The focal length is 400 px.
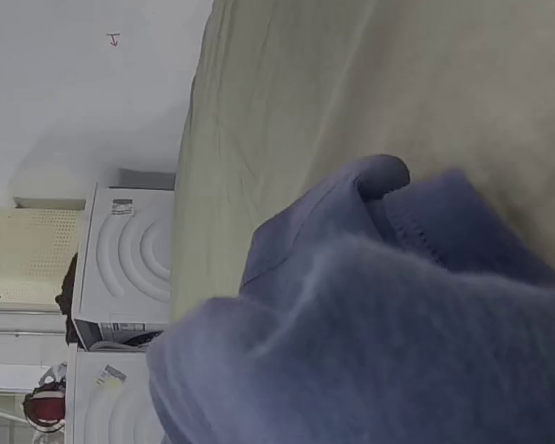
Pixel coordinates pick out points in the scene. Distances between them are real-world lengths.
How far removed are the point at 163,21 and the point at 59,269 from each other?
104.6 cm

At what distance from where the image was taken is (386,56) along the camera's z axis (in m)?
0.12

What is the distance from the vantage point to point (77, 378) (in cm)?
110.0

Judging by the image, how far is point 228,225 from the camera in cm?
34.2

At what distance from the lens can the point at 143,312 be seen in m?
1.28

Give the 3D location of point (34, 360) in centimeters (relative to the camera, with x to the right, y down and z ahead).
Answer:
(-134.9, 68.4, 186.5)

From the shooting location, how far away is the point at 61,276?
150.4cm

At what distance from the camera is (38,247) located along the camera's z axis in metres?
1.55

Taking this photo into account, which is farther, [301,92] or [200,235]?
[200,235]

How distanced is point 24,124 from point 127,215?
0.55 meters

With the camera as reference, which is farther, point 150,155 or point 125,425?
point 150,155

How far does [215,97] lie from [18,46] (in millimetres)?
1004

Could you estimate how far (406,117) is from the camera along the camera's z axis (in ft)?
0.36

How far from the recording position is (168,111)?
141.4 cm

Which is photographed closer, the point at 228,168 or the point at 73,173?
the point at 228,168

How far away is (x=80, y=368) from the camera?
1.12 meters

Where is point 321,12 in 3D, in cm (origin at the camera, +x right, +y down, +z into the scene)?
(2.0, -9.7, 17.2)

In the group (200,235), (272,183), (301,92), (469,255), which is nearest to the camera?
(469,255)

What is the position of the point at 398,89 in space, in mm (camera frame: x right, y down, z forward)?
(35, -40, 114)

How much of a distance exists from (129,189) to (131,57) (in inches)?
21.42

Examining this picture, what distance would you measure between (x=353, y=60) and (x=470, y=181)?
0.07 m

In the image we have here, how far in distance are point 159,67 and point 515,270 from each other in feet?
4.43

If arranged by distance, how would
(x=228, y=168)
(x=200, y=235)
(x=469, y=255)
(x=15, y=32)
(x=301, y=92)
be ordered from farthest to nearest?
1. (x=15, y=32)
2. (x=200, y=235)
3. (x=228, y=168)
4. (x=301, y=92)
5. (x=469, y=255)
